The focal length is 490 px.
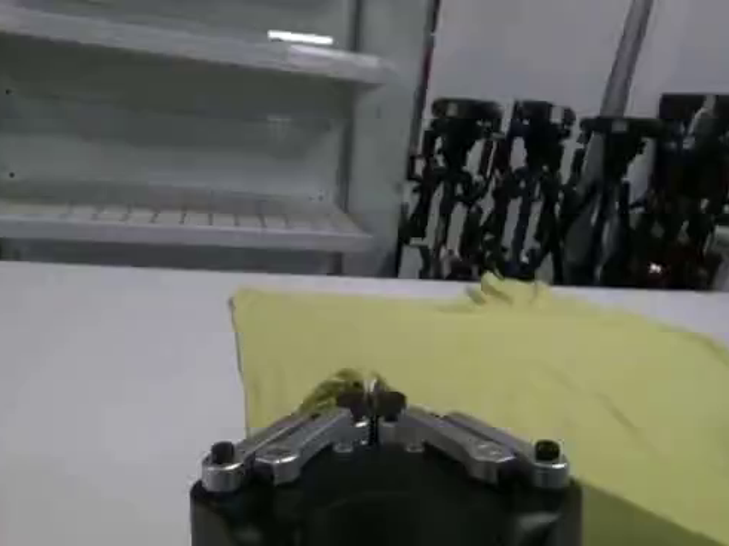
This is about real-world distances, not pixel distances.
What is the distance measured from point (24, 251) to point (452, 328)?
117.7 centimetres

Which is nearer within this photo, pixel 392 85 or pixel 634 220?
pixel 392 85

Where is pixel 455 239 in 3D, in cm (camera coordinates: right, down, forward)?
(22.8, -8.4, 126.1)

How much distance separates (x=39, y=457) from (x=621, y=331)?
1.838ft

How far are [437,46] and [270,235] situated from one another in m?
0.951

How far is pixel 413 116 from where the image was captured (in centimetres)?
95.7

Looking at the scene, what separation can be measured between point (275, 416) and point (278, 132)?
3.741ft

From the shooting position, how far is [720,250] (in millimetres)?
1601

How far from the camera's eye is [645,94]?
1.907 m

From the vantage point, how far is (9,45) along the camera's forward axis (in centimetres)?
108.8

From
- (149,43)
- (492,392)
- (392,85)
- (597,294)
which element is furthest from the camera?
(392,85)

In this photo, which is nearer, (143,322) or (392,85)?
(143,322)

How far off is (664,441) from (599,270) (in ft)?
3.894

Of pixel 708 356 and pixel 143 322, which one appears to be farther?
pixel 708 356

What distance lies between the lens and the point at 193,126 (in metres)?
1.269

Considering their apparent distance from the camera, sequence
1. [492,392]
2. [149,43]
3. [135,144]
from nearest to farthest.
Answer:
[492,392] → [149,43] → [135,144]

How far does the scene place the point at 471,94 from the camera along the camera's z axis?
167.9 cm

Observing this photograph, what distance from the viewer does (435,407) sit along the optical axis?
0.359 m

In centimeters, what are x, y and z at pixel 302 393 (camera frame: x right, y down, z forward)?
(-4.6, 8.8, 35.3)

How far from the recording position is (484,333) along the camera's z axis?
51.2 cm

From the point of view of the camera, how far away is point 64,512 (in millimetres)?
225

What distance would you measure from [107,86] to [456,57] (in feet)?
3.478

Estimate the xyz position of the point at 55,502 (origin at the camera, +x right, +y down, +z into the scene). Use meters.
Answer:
(-0.153, 0.113, 0.231)
